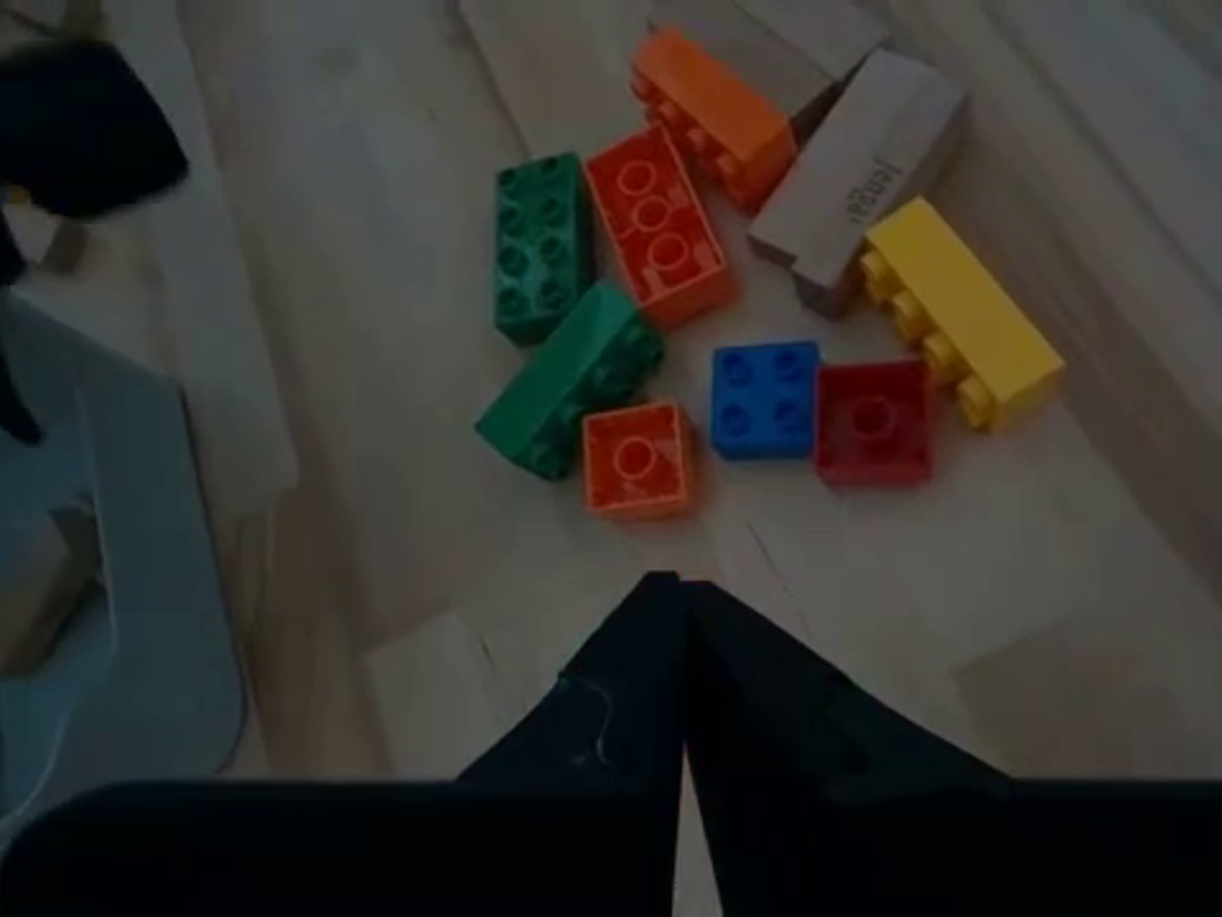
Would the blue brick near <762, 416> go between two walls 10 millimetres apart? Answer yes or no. no
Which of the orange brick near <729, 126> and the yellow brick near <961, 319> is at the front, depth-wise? The yellow brick sits closer.
